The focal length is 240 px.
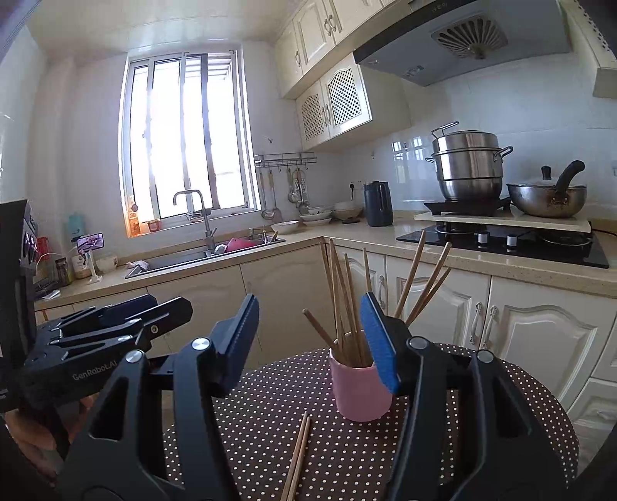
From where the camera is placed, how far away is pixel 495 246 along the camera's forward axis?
0.520 m

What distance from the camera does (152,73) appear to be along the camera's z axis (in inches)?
44.87

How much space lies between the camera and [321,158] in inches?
68.35

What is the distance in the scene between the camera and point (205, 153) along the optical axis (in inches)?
56.77

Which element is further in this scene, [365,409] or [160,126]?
[160,126]

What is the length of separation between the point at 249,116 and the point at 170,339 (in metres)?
1.447

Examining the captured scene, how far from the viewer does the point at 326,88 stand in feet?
4.114

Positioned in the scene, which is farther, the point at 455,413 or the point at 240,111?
the point at 240,111

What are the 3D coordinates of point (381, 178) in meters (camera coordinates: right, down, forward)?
(0.480, -0.398, 1.506)

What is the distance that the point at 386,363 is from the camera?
2.90 inches

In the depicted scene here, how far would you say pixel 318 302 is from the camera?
1.164 m

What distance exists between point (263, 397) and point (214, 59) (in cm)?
208.4

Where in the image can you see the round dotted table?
[538,406]

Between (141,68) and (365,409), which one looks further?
(141,68)

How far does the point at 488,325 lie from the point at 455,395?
339mm

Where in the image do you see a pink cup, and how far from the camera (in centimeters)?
(360, 391), 22.4 centimeters

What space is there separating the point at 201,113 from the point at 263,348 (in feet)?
5.092

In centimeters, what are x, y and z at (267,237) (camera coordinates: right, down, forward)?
(-23.5, -0.6, 133.7)

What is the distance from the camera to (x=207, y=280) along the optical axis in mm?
903
